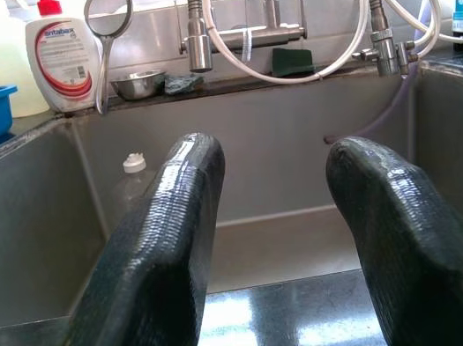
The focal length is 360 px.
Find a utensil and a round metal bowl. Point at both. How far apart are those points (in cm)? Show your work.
Utensil: pixel (108, 9), depth ≈ 52.5 cm
Round metal bowl: pixel (141, 85), depth ≈ 50.9 cm
Offset in the image plane ≈ 13.0 cm
Depth offset = 52.5 - 50.9 = 1.6 cm
Total distance = √(offset in the image plane² + depth offset²) = √(13.0² + 1.6²) = 13.1 cm
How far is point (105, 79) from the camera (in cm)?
51.4
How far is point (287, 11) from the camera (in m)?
0.529
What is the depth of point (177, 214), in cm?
6.2
